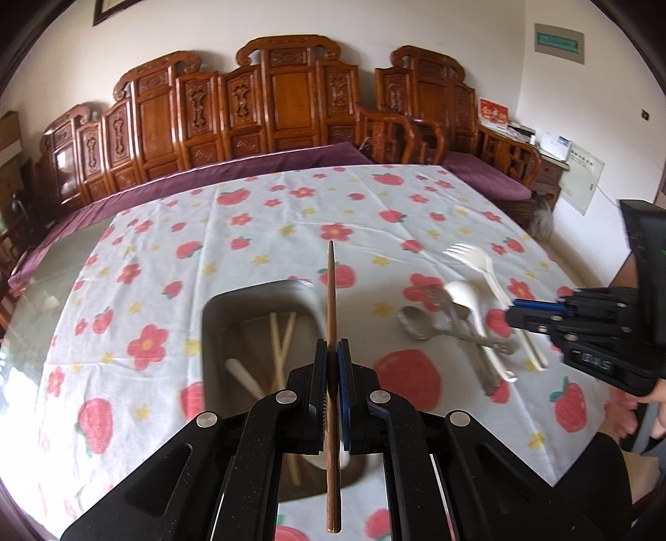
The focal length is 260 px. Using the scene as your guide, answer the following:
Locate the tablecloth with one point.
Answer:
(291, 208)

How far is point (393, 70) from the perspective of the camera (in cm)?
100.8

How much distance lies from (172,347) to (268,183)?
17.94 inches

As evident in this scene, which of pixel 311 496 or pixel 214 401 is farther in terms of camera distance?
pixel 214 401

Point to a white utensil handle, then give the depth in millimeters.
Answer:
(246,379), 231 millimeters

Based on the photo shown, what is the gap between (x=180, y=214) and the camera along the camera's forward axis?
0.492 metres

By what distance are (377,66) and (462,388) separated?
1.518m

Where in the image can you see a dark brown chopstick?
[331,300]

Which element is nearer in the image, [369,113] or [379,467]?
[379,467]

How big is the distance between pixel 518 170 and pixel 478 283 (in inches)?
48.16

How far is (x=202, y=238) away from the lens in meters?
0.423

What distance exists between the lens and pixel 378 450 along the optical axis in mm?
66

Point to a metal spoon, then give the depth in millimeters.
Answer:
(412, 323), 298 millimeters

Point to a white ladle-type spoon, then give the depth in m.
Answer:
(466, 298), 0.303 m

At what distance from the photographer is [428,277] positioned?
360mm

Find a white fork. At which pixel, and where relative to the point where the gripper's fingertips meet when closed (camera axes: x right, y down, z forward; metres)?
(479,256), offset (0.245, -0.079, 0.246)

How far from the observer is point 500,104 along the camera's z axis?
1207 millimetres

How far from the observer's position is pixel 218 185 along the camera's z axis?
58.9 centimetres

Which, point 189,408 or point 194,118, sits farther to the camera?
point 194,118

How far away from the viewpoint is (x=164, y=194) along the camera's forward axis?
0.840 metres

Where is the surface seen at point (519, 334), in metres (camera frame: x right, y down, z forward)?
(0.262, 0.072, 0.284)

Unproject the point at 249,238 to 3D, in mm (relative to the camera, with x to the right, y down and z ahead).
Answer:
(-143, -76, 419)

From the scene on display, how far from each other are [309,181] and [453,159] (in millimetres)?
933
